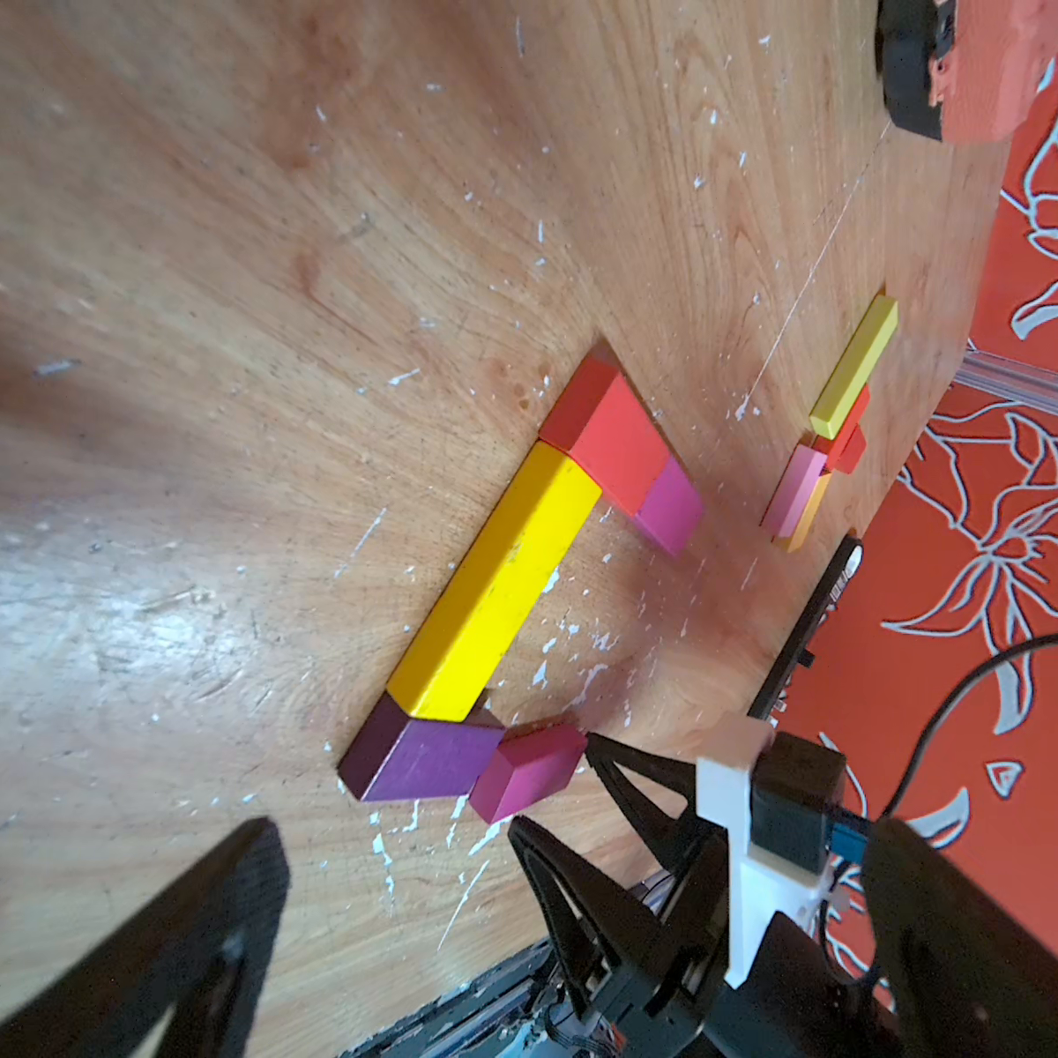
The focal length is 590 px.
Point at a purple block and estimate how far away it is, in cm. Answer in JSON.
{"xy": [411, 758], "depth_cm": 19.0}
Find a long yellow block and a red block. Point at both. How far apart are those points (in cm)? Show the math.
Long yellow block: at (469, 629), depth ≈ 18.5 cm
Red block: at (599, 428), depth ≈ 19.1 cm
Gap across the image ≈ 7.2 cm
Depth gap = 19.1 − 18.5 = 0.6 cm
Straight-line distance = √(gap across the image² + depth gap²) = √(7.2² + 0.6²) = 7.2 cm
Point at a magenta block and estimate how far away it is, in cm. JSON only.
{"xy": [534, 762], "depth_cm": 26.1}
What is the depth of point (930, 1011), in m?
0.08
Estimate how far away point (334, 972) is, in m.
0.24
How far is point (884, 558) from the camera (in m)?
0.82
